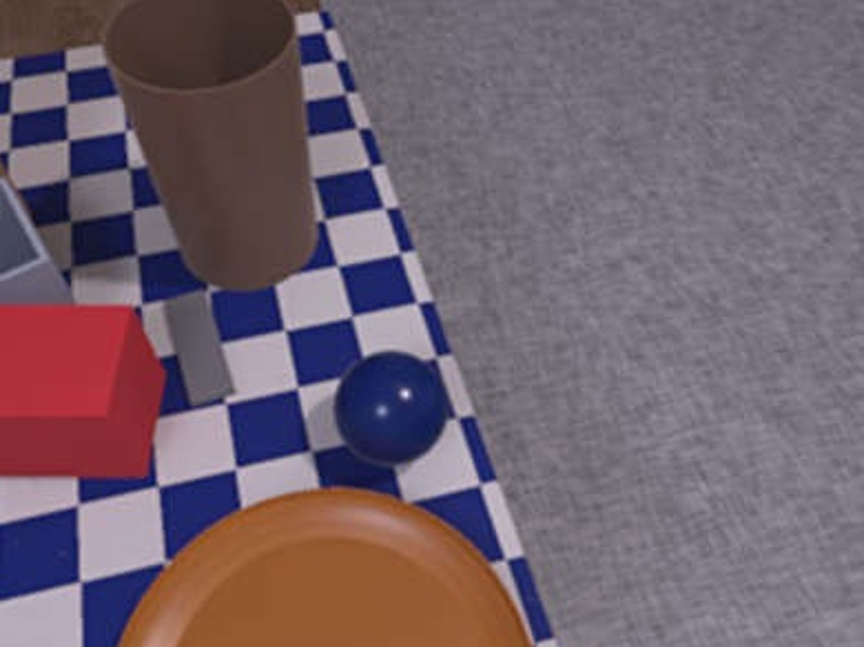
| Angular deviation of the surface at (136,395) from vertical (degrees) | 0 |
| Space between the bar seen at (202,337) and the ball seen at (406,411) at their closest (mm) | 73 |
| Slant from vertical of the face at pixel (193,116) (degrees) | 1 |
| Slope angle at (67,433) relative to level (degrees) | 90 |
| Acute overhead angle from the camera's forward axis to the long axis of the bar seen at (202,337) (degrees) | 26 |
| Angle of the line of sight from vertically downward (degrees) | 36 |
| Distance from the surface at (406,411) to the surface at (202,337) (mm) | 168 |
